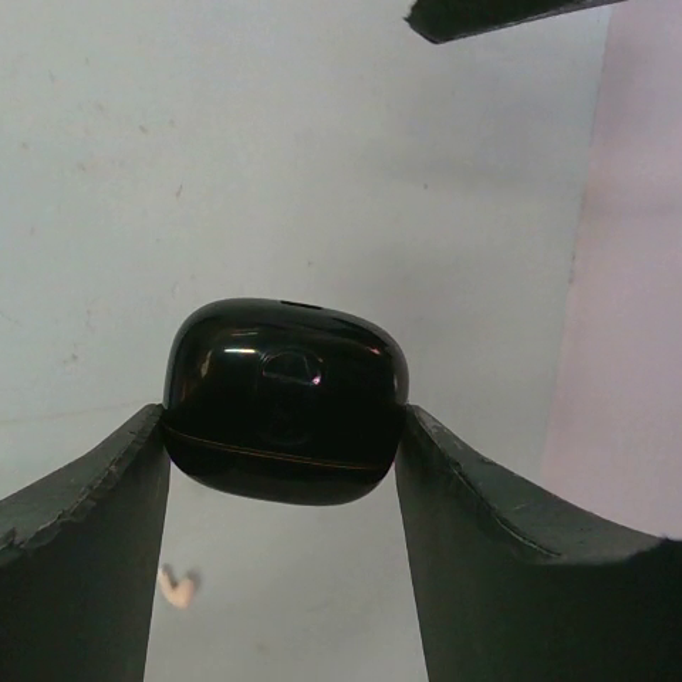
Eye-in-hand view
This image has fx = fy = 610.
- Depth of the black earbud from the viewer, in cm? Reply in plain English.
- From the viewpoint of this photo, the black earbud is 12.6 cm away.
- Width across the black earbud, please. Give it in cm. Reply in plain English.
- Edge to edge, the black earbud spans 5.1 cm.
